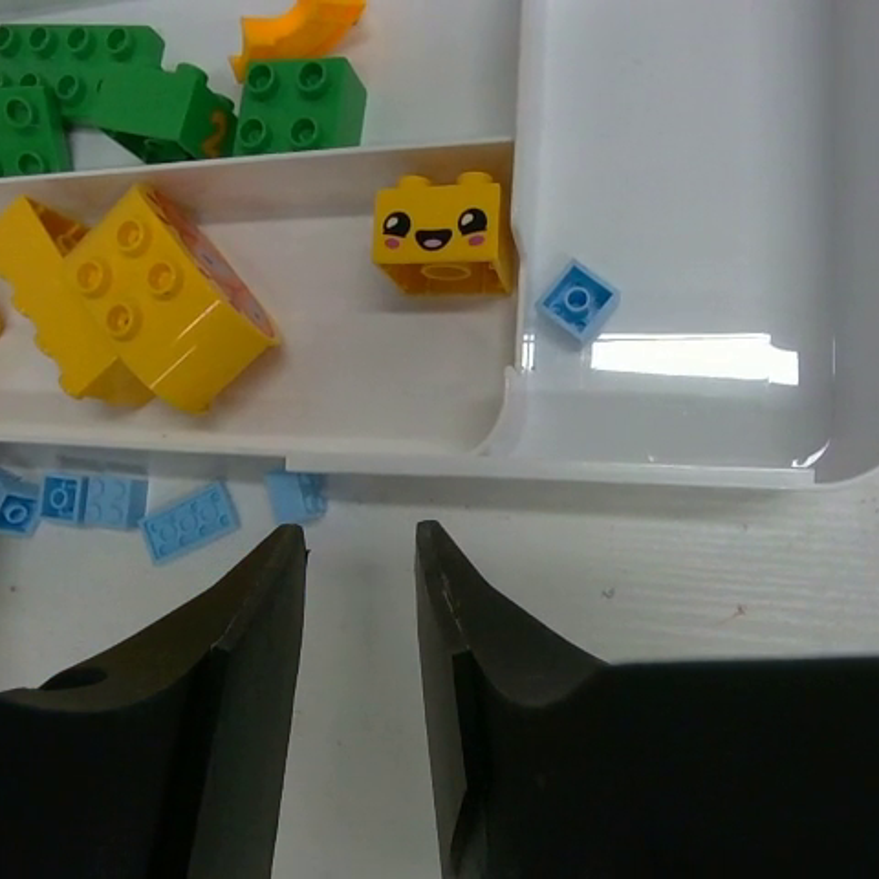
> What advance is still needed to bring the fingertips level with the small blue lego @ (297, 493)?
Something like 4.0 centimetres.
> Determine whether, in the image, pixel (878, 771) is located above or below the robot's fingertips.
In the image, pixel (878, 771) is below the robot's fingertips.
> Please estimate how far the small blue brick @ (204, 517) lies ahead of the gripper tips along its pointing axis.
About 4.7 centimetres along the axis.
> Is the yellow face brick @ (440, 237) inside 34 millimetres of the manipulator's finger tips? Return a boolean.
false
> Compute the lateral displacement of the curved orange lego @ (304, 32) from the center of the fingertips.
About 1.7 centimetres left, I think.
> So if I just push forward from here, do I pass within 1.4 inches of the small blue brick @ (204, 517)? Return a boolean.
false
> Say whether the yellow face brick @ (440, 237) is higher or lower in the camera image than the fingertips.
The yellow face brick @ (440, 237) is higher in the camera image.
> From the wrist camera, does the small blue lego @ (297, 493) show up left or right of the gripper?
It's left for the small blue lego @ (297, 493).
